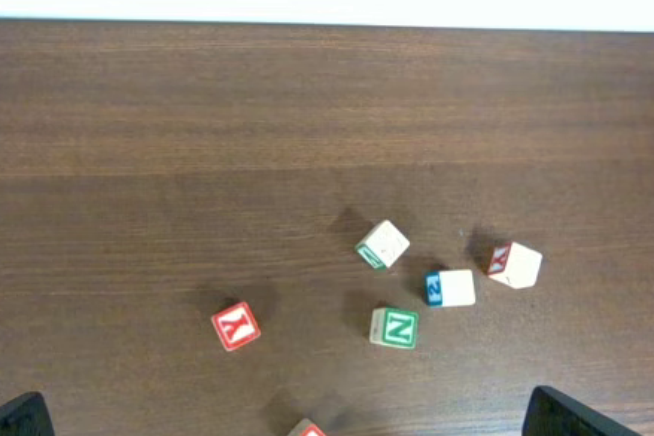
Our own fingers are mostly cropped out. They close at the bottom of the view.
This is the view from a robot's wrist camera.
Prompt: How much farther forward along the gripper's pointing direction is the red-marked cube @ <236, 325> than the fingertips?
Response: Approximately 9.6 in

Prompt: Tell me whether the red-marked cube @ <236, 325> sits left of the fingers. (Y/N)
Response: Y

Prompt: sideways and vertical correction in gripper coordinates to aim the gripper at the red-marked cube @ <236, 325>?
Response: Left by 1.7 in, down by 5.9 in

